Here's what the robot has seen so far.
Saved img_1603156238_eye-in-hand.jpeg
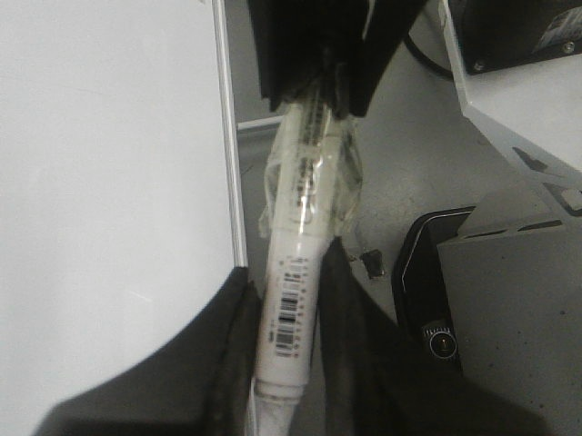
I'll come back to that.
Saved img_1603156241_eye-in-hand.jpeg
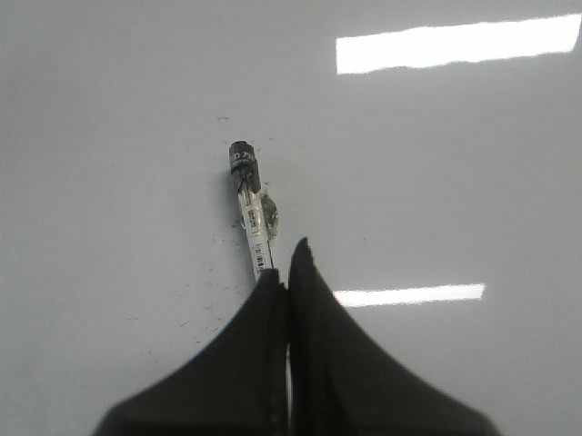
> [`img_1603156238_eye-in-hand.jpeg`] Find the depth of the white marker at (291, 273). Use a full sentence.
From where the picture was taken, the white marker at (291, 273) is about 11.5 centimetres away.
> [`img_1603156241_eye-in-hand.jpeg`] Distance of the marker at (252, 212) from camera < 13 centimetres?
no
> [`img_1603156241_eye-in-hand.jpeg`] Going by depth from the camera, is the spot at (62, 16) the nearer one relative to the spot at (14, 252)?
no
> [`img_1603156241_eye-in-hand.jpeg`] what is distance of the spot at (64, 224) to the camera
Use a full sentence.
From the look of it, the spot at (64, 224) is 35.8 centimetres from the camera.
